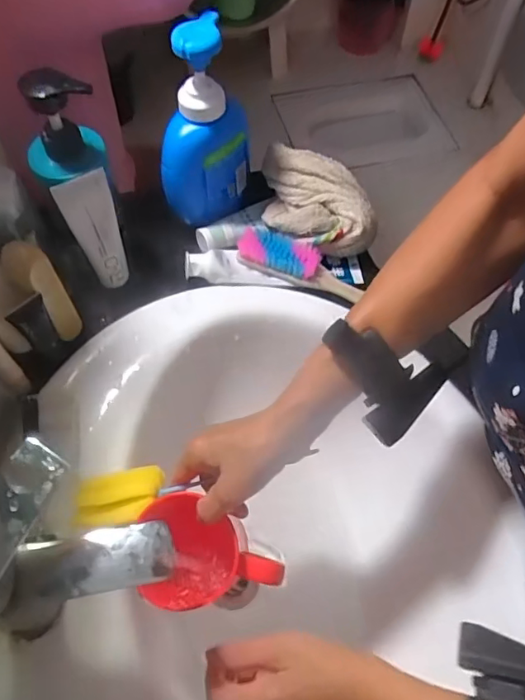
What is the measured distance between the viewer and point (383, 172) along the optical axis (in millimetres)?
1870

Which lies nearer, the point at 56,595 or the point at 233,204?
the point at 56,595

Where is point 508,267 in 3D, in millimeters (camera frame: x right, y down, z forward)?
(168, -57, 371)

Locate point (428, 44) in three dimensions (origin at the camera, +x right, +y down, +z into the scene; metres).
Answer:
(0.677, -1.252, 2.200)

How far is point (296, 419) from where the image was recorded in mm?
393

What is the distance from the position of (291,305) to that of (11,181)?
29.7 centimetres

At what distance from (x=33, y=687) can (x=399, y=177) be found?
71.38 inches

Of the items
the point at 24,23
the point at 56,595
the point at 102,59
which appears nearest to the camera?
the point at 56,595

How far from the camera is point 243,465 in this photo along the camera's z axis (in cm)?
40.0

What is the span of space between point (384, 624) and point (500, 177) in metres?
0.40

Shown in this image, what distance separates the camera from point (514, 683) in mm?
354

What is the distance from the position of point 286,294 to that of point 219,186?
0.14m

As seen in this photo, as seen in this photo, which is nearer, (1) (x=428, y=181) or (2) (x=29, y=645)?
(2) (x=29, y=645)

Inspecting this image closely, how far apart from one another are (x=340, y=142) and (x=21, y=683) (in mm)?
1894

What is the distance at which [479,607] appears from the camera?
0.47 m

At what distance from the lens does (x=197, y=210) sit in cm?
62.0

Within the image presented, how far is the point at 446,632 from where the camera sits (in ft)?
1.57

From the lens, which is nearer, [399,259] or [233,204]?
[399,259]

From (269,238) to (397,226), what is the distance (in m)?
1.39

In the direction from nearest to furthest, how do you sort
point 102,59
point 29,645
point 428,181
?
point 29,645 → point 102,59 → point 428,181

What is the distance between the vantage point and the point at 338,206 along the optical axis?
0.59 meters

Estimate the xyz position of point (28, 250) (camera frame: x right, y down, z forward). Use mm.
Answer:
(-208, -89, 478)

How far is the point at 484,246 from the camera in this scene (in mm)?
354
